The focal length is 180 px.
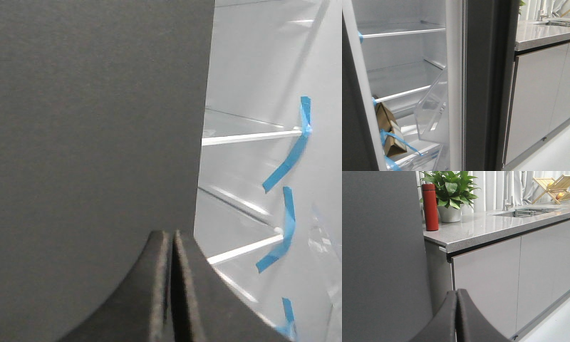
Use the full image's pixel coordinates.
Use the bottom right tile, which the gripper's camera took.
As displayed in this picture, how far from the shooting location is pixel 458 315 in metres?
0.089

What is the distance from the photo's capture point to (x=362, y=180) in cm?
51.4

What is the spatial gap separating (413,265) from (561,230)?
1.180 metres

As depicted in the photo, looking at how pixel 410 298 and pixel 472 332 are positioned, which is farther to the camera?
pixel 410 298

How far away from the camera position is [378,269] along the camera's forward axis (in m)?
0.601

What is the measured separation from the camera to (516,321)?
126.6 cm

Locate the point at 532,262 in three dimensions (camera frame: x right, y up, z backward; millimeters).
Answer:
(501, -40, -1190)

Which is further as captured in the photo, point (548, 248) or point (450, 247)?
point (548, 248)

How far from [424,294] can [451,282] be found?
0.421 feet

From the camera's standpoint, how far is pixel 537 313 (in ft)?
4.769

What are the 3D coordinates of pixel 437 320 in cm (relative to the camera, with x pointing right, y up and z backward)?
(-0.8, -2.8, -7.9)

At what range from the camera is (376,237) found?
1.886 feet

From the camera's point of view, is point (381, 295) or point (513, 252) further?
point (513, 252)

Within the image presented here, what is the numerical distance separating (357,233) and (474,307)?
1.800 feet

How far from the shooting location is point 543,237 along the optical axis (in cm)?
120.2

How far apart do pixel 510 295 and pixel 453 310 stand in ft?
3.655

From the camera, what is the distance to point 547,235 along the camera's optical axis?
1.229 m
